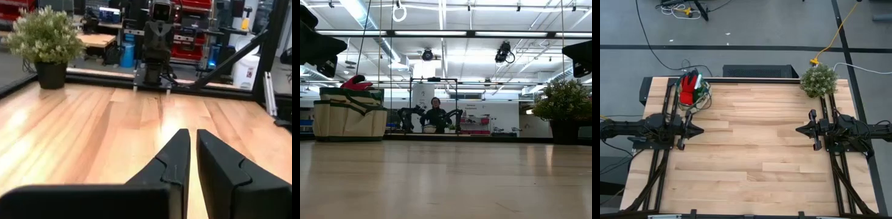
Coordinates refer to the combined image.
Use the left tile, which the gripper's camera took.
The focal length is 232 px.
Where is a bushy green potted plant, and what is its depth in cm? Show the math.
Pixel: (46, 39)
Edge pixels: (28, 61), (72, 24)
Span in the image = sqrt((72 - 28)^2 + (61 - 24)^2) = 57 px
Real span: about 14.8 cm
Distance from the camera = focal length * real span / span in the image = 232 * 14.8 / 57 = 60.2 cm
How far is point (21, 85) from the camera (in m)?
0.645
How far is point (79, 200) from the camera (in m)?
0.035
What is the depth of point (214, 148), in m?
0.082
